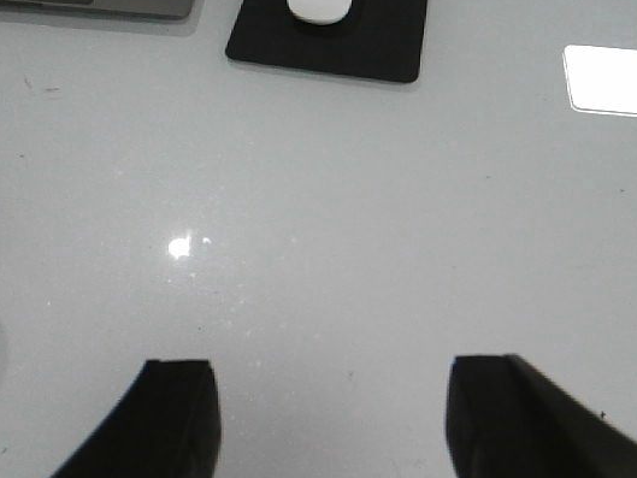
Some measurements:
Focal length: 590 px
**Check which of the surface at <418, 60> and the surface at <511, 264> is farther from the camera.
a) the surface at <511, 264> b) the surface at <418, 60>**
b

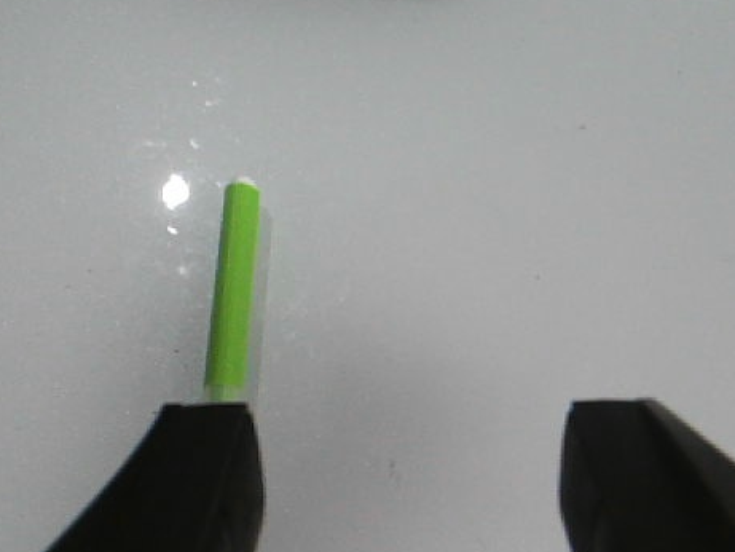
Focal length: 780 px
**Check which of the surface at <86, 390> and the surface at <102, 24> is farther from the camera.
a) the surface at <86, 390> b) the surface at <102, 24>**
b

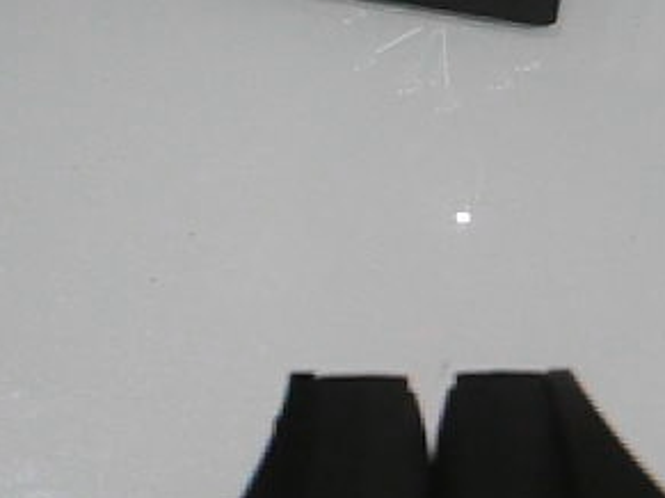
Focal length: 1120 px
**Check which of the surface at <275, 165> and the surface at <266, 368> is farther from the camera.
a) the surface at <266, 368> b) the surface at <275, 165>**
b

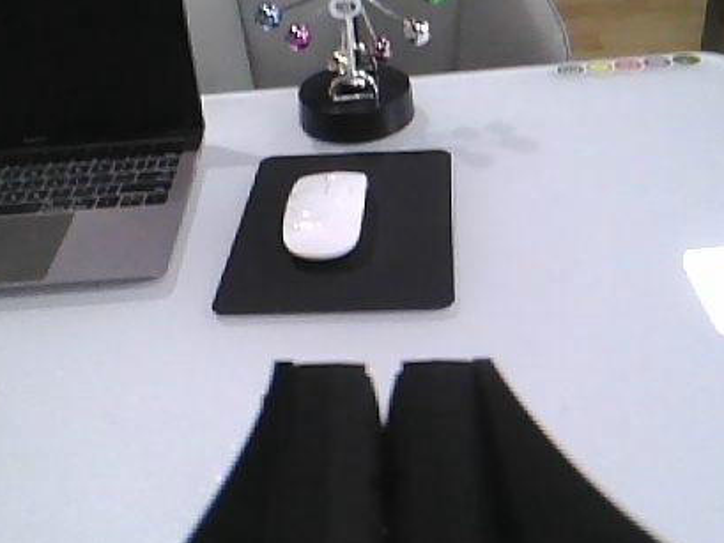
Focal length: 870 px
**Check which of the surface at <684, 312> and the surface at <282, 374> is farther from the camera.
a) the surface at <684, 312> b) the surface at <282, 374>**
a

